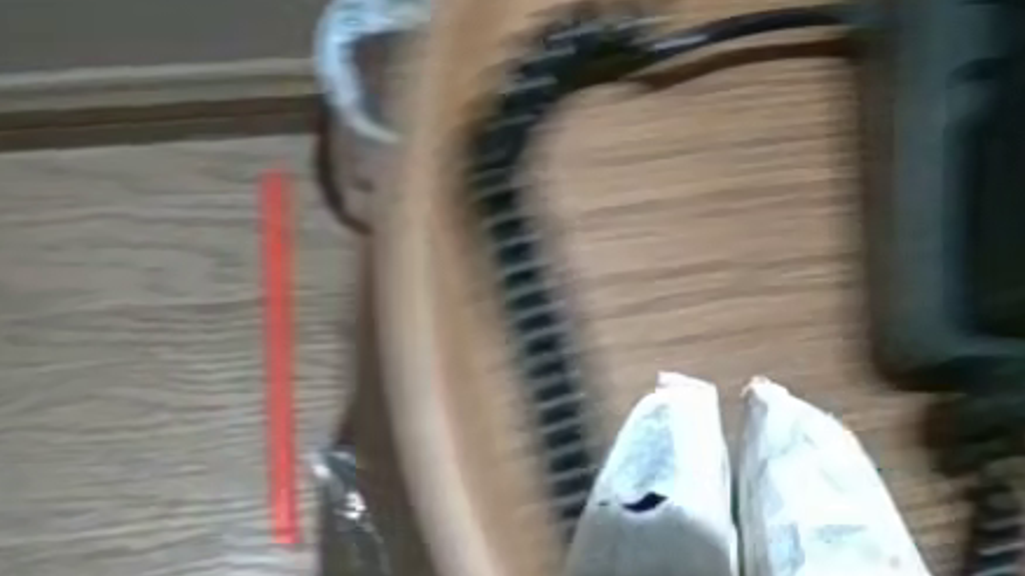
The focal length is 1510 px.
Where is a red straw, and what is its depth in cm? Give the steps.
Pixel: (272, 186)
Endpoints: (275, 169), (284, 544)
Span in pixels = √((284 − 275)² + (544 − 169)²) = 375 px
True span ≈ 23.2 cm
Depth = focal length × true span / span in pixels = 1510 × 23.2 / 375 = 93.4 cm
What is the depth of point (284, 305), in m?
0.923
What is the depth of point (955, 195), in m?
0.319
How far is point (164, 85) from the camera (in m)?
0.867
